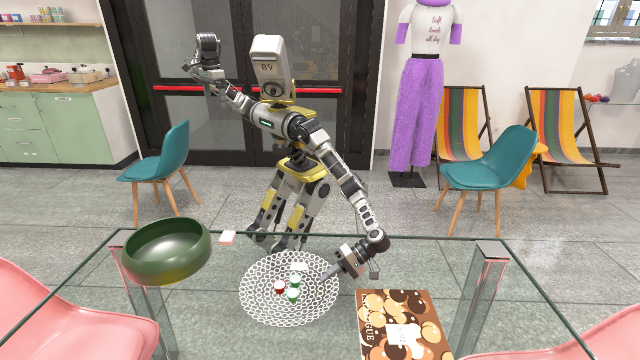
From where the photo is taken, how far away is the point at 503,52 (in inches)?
129.12

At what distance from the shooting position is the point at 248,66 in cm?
300.1

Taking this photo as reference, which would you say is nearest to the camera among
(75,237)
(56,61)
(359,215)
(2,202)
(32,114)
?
(359,215)

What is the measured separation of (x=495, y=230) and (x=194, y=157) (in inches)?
121.64

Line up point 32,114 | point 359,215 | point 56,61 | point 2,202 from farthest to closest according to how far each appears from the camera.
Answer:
point 56,61 → point 32,114 → point 2,202 → point 359,215

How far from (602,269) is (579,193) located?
1.20 m

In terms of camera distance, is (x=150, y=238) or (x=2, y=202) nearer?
(x=150, y=238)

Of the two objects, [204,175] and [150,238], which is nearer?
[150,238]

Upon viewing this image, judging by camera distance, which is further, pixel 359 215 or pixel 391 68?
pixel 391 68

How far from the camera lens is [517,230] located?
2.48 meters

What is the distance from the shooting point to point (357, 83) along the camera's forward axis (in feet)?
10.04

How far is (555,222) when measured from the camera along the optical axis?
8.484ft

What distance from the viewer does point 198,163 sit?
11.497ft

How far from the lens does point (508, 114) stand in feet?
11.74

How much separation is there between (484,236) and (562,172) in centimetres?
187.7

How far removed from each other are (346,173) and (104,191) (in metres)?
2.85

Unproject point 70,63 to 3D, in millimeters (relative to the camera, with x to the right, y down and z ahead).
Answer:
(-2822, -1318, 3456)

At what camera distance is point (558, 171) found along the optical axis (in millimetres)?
3489

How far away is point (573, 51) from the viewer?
3.25 meters

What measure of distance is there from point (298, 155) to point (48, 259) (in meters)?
1.99

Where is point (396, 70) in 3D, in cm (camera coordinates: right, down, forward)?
(85.1, -121.9, 340.1)

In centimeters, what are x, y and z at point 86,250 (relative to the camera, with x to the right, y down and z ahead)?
(-169.4, 51.1, 221.7)

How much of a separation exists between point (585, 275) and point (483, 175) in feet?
2.96
